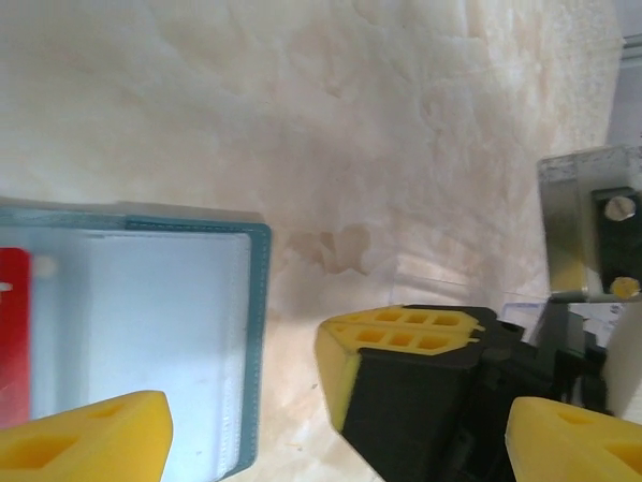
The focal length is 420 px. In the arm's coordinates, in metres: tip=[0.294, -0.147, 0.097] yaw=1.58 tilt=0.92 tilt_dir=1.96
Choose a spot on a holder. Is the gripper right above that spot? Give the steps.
Holder: pixel (161, 322)
Going straight down, the gripper lands at: (164, 338)
Gap right in the picture ≈ -0.001 m
Gap up in the picture ≈ 0.006 m
Picture right, in the arm's axes = (cos(yaw), sin(yaw)) = (cos(1.58), sin(1.58)) = (-0.009, 1.000)
Picture up, in the arm's axes = (-sin(yaw), cos(yaw)) = (-1.000, -0.009)
Move = gap right · picture right + gap up · picture up = -0.001 · (-0.009, 1.000) + 0.006 · (-1.000, -0.009) = (-0.006, -0.001) m
Target = tip + move = (0.294, -0.147) + (-0.006, -0.001) = (0.288, -0.148) m
Distance to move = √((-0.006)² + (-0.001)²) = 0.006 m
Lined up (within 0.02 m)? 0.006 < 0.02, so yes
